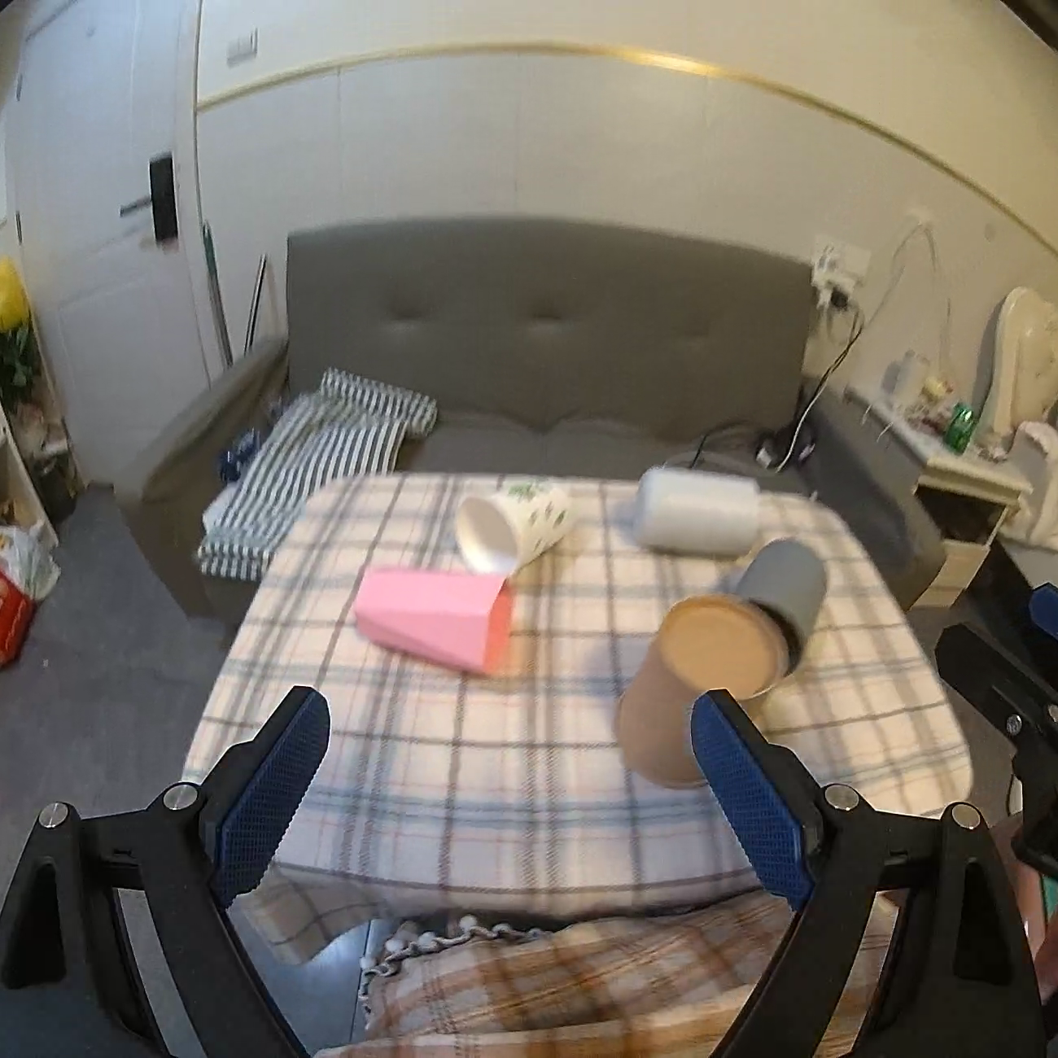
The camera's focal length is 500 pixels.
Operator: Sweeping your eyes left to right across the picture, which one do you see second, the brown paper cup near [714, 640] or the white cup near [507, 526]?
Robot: The brown paper cup
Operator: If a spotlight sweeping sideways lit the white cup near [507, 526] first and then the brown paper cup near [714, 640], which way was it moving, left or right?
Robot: Right
